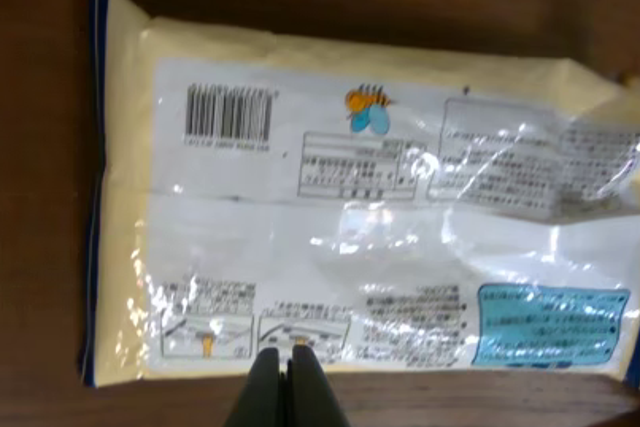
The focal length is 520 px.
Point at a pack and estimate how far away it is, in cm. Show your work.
Location: (393, 207)
Edge pixels: (394, 370), (405, 49)
Span in the image = sqrt((405 - 394)**2 + (370 - 49)**2) = 321 px
Real span ~ 11.3 cm
Distance = focal length * real span / span in the image = 520 * 11.3 / 321 = 18.3 cm
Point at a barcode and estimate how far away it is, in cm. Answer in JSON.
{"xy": [231, 111], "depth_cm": 15.8}
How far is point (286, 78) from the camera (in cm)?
15.9
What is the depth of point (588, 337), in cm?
19.6
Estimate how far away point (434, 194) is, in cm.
17.3
